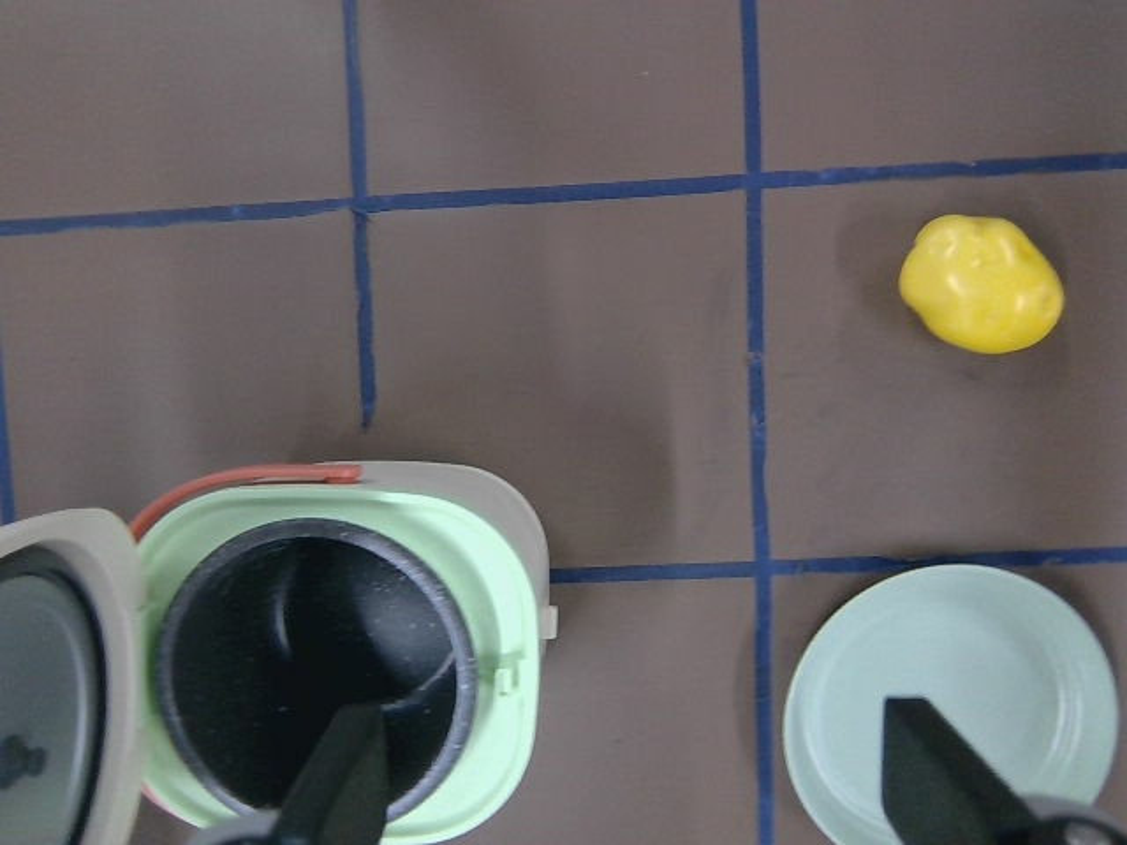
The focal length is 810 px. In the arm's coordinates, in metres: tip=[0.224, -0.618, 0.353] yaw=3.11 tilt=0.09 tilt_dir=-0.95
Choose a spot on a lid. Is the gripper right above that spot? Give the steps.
Lid: pixel (73, 594)
Spot straight below the gripper: (620, 503)
Error right in the image ≈ -0.228 m
Error up in the image ≈ -0.013 m
Image right, in the arm's axes = (cos(yaw), sin(yaw)) = (cos(3.11), sin(3.11)) = (-1.000, 0.032)
Image up, in the arm's axes = (-sin(yaw), cos(yaw)) = (-0.032, -1.000)
Move = error right · image right + error up · image up = -0.228 · (-1.000, 0.032) + (-0.013) · (-0.032, -1.000) = (0.228, 0.006) m
New position = tip + move = (0.224, -0.618) + (0.228, 0.006) = (0.452, -0.612) m
Length of the move = √(0.228² + 0.006²) = 0.228 m
Lined up (within 0.02 m)? 0.228 ≥ 0.02, so no
